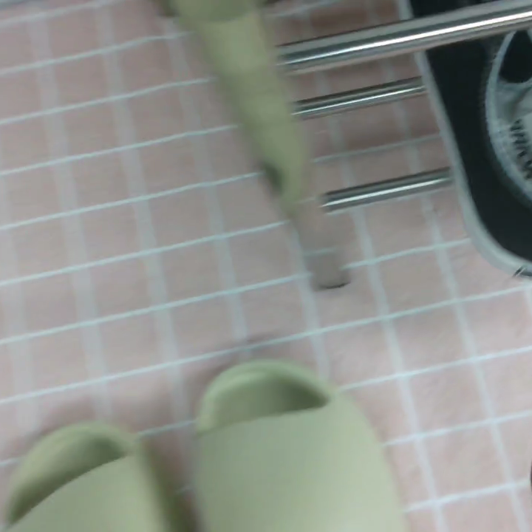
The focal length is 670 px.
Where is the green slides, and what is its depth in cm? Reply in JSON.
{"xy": [267, 451], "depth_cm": 36.7}
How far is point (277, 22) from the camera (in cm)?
49.8
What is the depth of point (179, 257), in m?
0.462
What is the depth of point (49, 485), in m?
0.408
